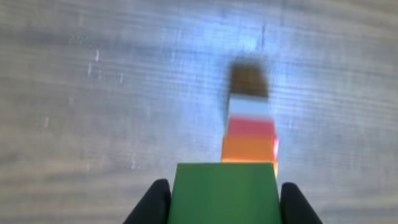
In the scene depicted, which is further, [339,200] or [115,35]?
[339,200]

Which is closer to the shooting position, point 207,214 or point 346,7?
point 207,214

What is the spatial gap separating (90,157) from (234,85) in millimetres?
112

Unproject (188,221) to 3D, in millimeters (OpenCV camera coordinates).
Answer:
(-2, 23, 79)

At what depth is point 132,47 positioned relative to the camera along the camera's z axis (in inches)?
8.87

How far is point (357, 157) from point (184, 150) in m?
0.12

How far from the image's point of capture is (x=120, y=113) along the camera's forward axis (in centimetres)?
24.6

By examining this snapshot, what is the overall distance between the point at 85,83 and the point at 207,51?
0.265 feet

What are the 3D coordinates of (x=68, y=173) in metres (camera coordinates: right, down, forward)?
(-0.091, 0.043, 0.270)

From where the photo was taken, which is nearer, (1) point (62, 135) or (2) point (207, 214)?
(2) point (207, 214)

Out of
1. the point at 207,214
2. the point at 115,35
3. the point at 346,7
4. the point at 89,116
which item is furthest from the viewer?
the point at 89,116

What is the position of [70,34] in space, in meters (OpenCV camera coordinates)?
(-0.077, -0.047, 0.225)

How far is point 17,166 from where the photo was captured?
271mm

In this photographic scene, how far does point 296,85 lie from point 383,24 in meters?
0.06

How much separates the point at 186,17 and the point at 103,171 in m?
0.12

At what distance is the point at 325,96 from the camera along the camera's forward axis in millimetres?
228

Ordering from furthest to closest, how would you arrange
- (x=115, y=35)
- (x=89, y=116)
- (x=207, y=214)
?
(x=89, y=116) > (x=115, y=35) > (x=207, y=214)

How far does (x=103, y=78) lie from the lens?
23.6 centimetres

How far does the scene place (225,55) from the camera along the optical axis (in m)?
0.22

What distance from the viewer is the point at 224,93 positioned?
0.23 meters

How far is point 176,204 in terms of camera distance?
83 millimetres

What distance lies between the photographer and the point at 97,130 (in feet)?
0.83

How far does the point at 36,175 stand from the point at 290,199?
0.23m
